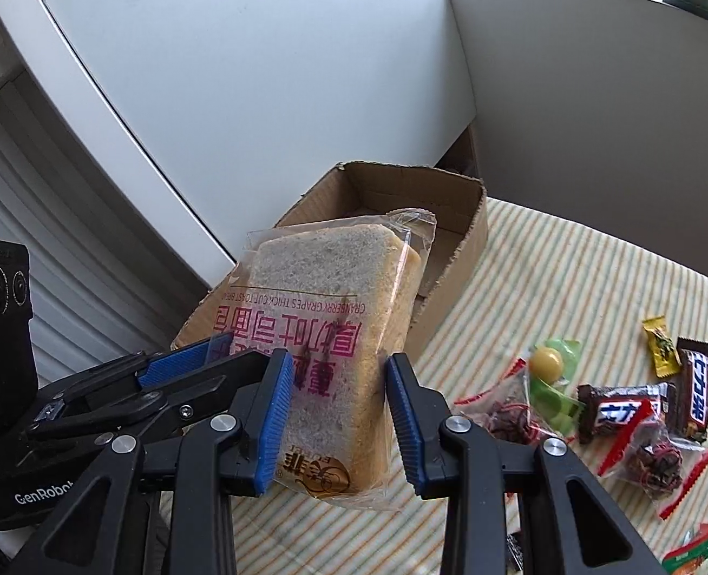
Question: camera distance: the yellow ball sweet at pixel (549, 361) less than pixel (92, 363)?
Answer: yes

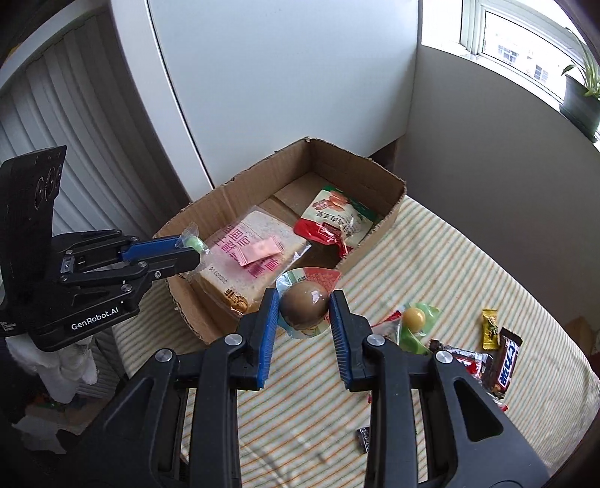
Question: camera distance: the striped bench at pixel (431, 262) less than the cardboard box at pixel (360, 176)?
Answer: yes

